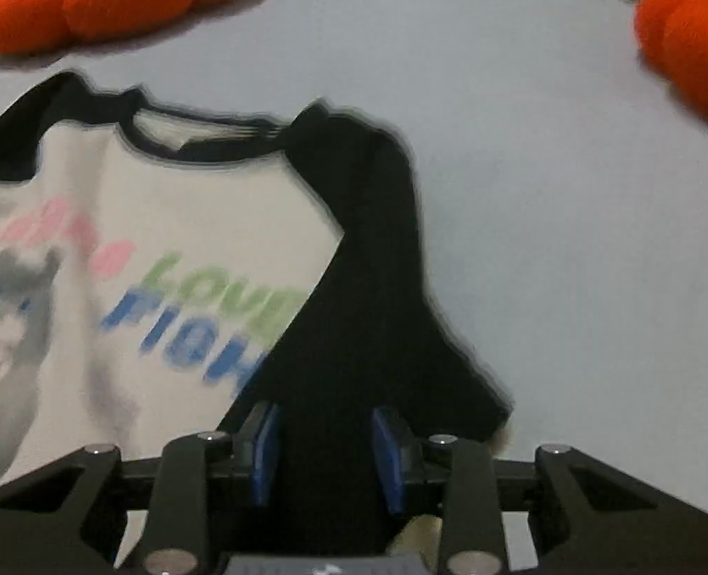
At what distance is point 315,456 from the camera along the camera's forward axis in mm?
154

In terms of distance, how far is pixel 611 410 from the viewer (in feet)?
0.640

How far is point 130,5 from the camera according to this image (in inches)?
16.24

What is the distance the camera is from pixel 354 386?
6.76 inches

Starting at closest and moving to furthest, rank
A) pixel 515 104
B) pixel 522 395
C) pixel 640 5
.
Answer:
pixel 522 395 → pixel 515 104 → pixel 640 5

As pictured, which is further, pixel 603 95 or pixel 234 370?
pixel 603 95

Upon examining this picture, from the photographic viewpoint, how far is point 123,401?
0.189 metres

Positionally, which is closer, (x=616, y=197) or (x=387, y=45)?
(x=616, y=197)

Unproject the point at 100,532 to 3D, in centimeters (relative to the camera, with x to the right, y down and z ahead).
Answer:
(-3.9, 3.8, 6.7)

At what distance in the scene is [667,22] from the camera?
367mm

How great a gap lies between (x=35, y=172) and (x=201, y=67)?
0.565 feet

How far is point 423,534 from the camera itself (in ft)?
0.473

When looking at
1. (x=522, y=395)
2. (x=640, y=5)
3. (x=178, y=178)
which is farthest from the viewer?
(x=640, y=5)

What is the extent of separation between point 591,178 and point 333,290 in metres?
0.195

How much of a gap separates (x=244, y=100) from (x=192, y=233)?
146mm

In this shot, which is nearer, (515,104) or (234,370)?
(234,370)

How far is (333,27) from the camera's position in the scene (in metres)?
0.460

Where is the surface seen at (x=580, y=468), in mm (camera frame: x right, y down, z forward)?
(41, 32, 83)

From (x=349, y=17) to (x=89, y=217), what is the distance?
35.9 centimetres

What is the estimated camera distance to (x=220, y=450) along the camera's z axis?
0.308ft

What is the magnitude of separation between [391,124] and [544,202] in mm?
116

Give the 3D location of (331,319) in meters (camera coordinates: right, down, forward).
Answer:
(-0.009, 0.013, 0.206)

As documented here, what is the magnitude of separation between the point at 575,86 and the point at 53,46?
51.6cm
